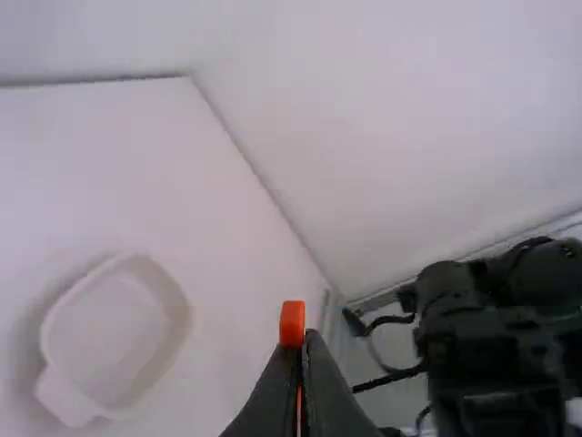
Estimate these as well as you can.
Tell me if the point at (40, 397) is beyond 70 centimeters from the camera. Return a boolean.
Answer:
False
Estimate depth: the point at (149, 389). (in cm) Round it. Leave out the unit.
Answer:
39
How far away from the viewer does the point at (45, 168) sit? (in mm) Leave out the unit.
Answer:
444
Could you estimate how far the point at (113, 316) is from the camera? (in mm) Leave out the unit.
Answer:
429
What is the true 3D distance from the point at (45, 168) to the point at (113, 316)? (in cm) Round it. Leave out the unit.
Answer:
21
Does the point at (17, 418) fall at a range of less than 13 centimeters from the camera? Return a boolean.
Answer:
False
